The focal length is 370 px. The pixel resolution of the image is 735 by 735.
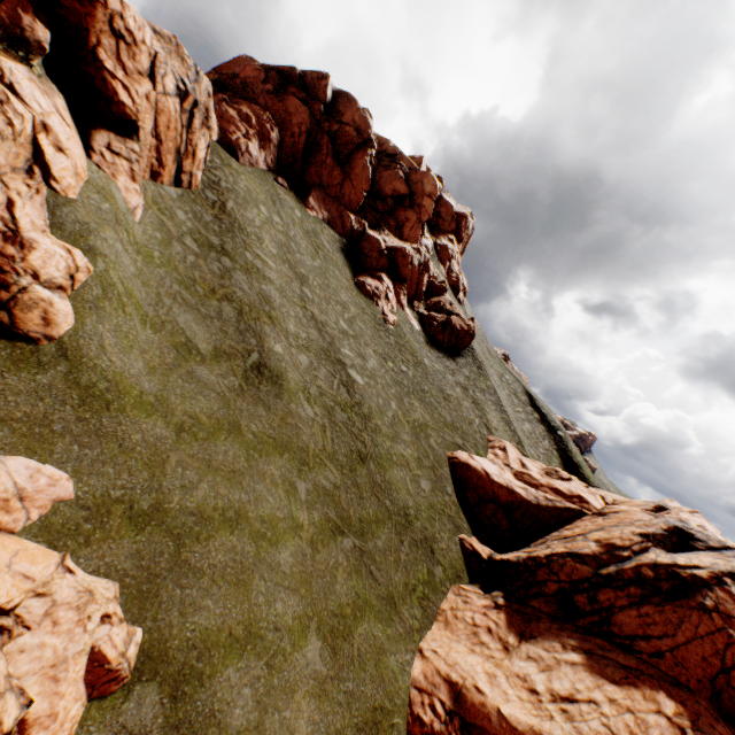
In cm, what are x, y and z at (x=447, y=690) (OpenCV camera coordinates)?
(316, 1280, 1455)

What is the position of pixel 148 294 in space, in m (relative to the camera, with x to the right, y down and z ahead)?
(-8.62, -2.87, 14.48)

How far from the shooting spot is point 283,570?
534 inches

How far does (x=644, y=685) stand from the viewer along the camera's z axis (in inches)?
531

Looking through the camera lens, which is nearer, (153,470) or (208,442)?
(153,470)

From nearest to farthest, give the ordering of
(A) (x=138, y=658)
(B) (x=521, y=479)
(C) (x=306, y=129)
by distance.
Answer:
(A) (x=138, y=658) < (B) (x=521, y=479) < (C) (x=306, y=129)

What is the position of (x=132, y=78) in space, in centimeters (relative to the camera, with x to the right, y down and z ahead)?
(-975, -1199, 1526)

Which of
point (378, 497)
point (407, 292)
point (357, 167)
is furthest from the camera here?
point (407, 292)

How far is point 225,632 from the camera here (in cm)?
1077

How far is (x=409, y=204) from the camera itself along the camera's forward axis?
5053cm

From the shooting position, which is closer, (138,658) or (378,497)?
(138,658)

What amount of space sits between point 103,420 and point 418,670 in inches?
609

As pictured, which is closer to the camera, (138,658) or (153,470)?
(138,658)

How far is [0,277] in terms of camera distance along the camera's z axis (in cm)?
927

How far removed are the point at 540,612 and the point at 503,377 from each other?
50.0 metres

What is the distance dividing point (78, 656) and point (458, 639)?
1508 centimetres

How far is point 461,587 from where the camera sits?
780 inches

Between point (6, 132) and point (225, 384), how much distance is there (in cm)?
1003

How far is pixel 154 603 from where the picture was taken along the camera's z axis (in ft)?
32.0

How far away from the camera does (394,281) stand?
4169cm

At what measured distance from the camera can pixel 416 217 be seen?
165 feet

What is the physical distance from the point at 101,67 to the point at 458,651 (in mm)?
28016

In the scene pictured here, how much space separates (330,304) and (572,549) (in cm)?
2182
